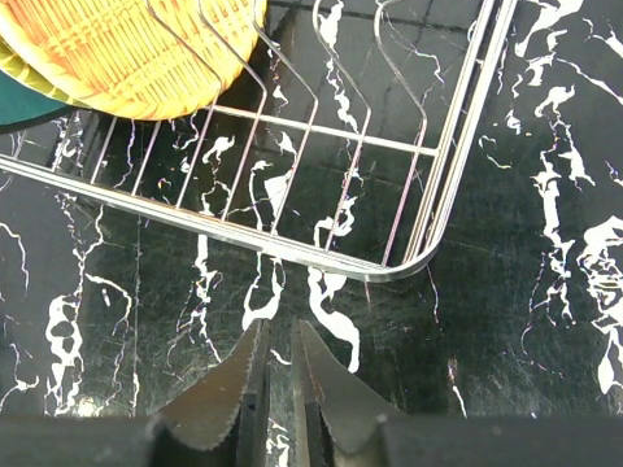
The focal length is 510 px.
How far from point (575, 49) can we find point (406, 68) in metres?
0.089

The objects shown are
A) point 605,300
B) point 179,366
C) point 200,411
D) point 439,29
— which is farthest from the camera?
point 439,29

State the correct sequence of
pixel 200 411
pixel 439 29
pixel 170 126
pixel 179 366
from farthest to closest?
1. pixel 170 126
2. pixel 439 29
3. pixel 179 366
4. pixel 200 411

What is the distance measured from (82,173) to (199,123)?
0.087 m

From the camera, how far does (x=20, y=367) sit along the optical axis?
305 mm

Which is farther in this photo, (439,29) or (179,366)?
(439,29)

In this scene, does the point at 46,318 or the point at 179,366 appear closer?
the point at 179,366

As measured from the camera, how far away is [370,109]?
0.301 meters

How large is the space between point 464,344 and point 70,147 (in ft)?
0.915

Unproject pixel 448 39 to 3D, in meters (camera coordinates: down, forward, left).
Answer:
(-0.111, 0.303, -0.078)

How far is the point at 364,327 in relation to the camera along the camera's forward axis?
26.9 cm

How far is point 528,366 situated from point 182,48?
243mm

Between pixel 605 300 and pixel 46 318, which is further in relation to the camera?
pixel 46 318

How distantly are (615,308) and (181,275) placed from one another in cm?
23.0

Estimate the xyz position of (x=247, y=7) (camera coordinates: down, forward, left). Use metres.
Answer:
(-0.132, 0.303, 0.038)

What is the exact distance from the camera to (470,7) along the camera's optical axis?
30.6cm

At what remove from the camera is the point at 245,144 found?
312mm

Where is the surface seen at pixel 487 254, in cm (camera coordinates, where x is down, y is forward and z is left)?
(1.1, 26.6, -9.0)

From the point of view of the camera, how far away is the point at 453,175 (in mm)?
278

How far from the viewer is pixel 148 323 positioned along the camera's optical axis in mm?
295

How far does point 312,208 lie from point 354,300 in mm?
58

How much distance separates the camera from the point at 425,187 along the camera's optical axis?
0.924 feet

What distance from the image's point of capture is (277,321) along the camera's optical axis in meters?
0.280
